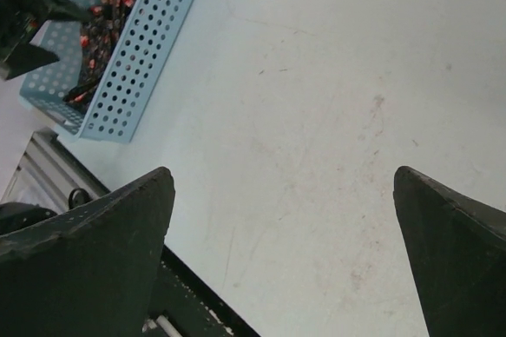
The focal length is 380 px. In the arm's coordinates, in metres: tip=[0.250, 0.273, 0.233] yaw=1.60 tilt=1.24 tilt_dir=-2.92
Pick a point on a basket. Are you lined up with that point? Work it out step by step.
Basket: at (110, 121)
Spot straight below the gripper: (411, 214)
Gap right in the image ≈ -0.369 m
Gap up in the image ≈ 0.139 m
Image right, in the arm's axes = (cos(yaw), sin(yaw)) = (cos(1.60), sin(1.60)) = (-0.029, 1.000)
Image up, in the arm's axes = (-sin(yaw), cos(yaw)) = (-1.000, -0.029)
Move = gap right × image right + gap up × image up = -0.369 × (-0.029, 1.000) + 0.139 × (-1.000, -0.029) = (-0.128, -0.373) m
Goal = tip + move = (0.250, 0.273) + (-0.128, -0.373) = (0.122, -0.100) m
Distance to move = √((-0.128)² + (-0.373)²) = 0.394 m
Lined up (within 0.02 m)? 0.394 ≥ 0.02, so no
